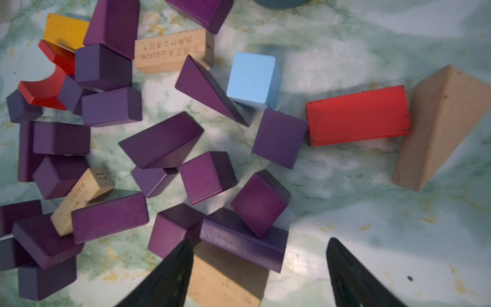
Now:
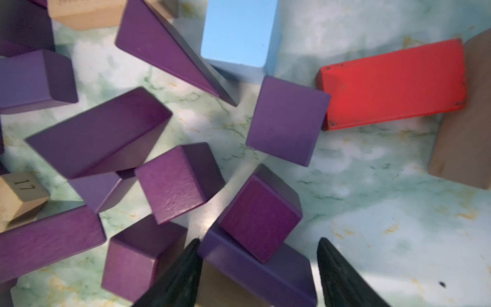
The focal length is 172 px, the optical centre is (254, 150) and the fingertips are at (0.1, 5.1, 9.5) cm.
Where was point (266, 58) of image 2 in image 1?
[267, 98]
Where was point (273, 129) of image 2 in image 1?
[270, 143]
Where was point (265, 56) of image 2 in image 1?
[266, 96]
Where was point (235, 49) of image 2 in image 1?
[247, 91]
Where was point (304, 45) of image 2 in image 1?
[298, 86]
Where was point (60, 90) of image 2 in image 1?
[133, 112]
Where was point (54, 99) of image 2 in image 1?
[129, 118]
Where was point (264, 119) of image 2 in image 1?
[264, 137]
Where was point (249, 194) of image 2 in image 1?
[251, 186]
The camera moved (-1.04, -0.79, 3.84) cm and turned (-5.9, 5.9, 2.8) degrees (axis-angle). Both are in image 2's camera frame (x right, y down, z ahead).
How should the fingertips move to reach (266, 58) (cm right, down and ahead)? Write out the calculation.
Match in image 1: (267, 98)
Lens distortion: small
Without the rotation = (267, 98) rotated by (5.9, -5.9, -2.8) degrees = (246, 78)
Disparity in x = 246 − 266 = -20 px
Pixels from centre = 246 − 254 = -8 px
Depth = (focal length × move right − pixels from centre × move ahead) / disparity = (172 × (-1.04) − (-8) × 3.84) / (-20) = (-178.88 − (-30.72)) / (-20) = -148.16 / (-20) = 7.4 cm
Right of the camera ≈ 0.5 cm
Down from the camera ≈ -3.7 cm
Offset = (right, down, depth) − fingertips = (0.5, -3.7, 7.4) − (0.1, 5.1, 9.5) = (0.4, -8.8, -2.1) cm
Between the fingers? no
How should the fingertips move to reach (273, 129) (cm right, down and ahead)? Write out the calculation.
Match in image 1: (270, 143)
Lens distortion: small
Without the rotation = (270, 143) rotated by (5.9, -5.9, -2.8) degrees = (252, 125)
Disparity in x = 252 − 273 = -21 px
Pixels from centre = 252 − 254 = -2 px
Depth = (focal length × move right − pixels from centre × move ahead) / disparity = (172 × (-1.04) − (-2) × 3.84) / (-21) = (-178.88 − (-7.68)) / (-21) = -171.2 / (-21) = 8.2 cm
Right of the camera = (x − centre x) × depth / focal length = (273 − 254) × 8.2 / 172 = 0.9 cm
Down from the camera = (y − centre y) × depth / focal length = (129 − 150) × 8.2 / 172 = -1.0 cm
Offset = (right, down, depth) − fingertips = (0.9, -1.0, 8.2) − (0.1, 5.1, 9.5) = (0.8, -6.1, -1.3) cm
Between the fingers? no
